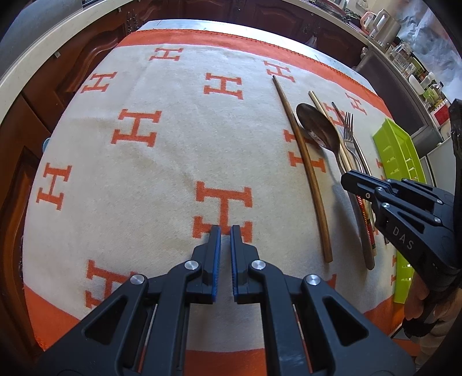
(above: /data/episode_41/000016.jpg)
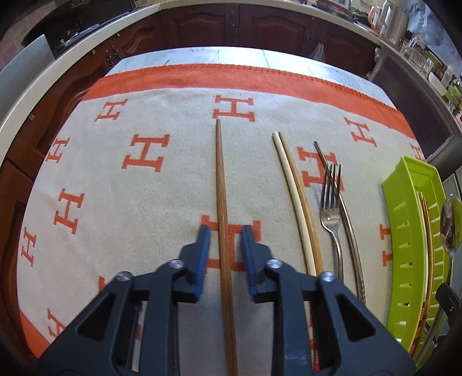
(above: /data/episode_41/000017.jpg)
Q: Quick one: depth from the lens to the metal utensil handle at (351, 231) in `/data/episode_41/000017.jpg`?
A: ~4.8 inches
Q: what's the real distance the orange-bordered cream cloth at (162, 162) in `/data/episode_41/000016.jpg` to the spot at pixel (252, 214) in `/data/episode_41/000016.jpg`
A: ~3.4 inches
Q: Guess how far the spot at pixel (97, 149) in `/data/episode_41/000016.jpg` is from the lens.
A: ~5.3 inches
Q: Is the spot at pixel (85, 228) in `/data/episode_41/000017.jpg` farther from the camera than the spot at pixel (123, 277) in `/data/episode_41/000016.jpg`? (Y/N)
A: Y
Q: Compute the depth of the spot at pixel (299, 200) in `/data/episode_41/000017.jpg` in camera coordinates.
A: ~5.4 inches
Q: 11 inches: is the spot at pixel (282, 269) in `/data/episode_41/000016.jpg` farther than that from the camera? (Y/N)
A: N
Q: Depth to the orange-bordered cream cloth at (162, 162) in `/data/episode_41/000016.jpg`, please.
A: ~5.6 inches
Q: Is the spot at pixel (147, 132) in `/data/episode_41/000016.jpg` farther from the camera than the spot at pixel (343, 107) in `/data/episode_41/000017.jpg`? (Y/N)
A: N
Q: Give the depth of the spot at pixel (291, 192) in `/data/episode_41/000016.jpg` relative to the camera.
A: ~6.0 inches
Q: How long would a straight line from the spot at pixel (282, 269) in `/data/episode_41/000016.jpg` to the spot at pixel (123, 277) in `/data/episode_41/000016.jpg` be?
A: ~4.9 inches
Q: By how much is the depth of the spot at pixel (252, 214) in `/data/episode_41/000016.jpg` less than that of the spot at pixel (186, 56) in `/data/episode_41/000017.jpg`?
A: 5.1 inches
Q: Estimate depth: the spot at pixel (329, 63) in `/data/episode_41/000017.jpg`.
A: ~25.0 inches
